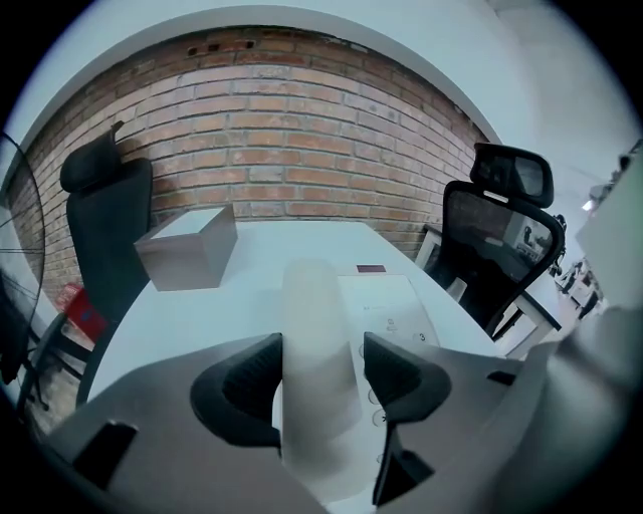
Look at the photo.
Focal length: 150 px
Question: Depth reading at the spot at pixel (351, 240)?
Answer: 43cm

Question: I'd like to know the distance between the spot at pixel (339, 146) and the spot at pixel (351, 240).
Answer: 34cm

Question: What's the depth to the spot at pixel (253, 246)?
Answer: 35cm

Question: Find the distance between the spot at pixel (194, 236) and the camera.
Answer: 17cm

Question: Of the spot at pixel (265, 218) and the spot at pixel (370, 326), which is a longer way from the camera?
Answer: the spot at pixel (265, 218)

